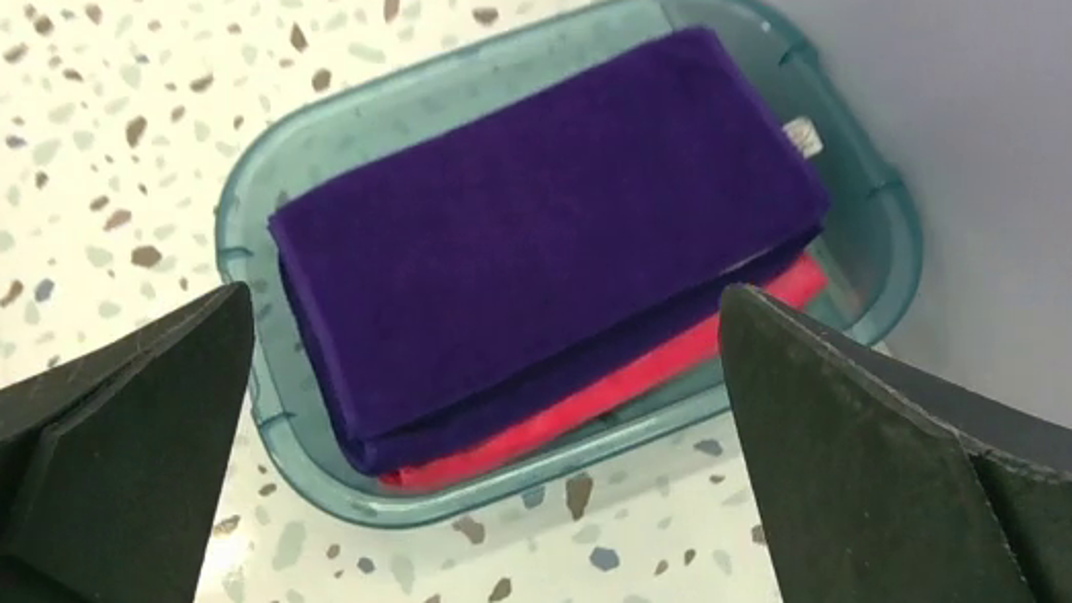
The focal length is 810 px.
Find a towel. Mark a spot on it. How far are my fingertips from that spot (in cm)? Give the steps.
Where the fingertips would meet: pixel (484, 304), depth ≈ 14.9 cm
Towel: pixel (472, 275), depth ≈ 44.9 cm
Ahead = object depth - fingertip depth = 44.9 - 14.9 = 30.0 cm
Right of the fingertips ≈ -0.9 cm
Down from the fingertips ≈ 2.0 cm
Straight-line distance = √(ahead² + right² + down²) = √(30.0² + (-0.9)² + 2.0²) = 30.1 cm
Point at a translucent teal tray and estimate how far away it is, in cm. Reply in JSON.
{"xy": [870, 247], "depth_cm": 44.3}
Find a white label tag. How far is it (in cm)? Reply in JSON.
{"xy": [800, 132], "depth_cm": 48.0}
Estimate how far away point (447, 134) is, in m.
0.488
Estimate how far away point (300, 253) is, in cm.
45.9
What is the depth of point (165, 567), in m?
0.110
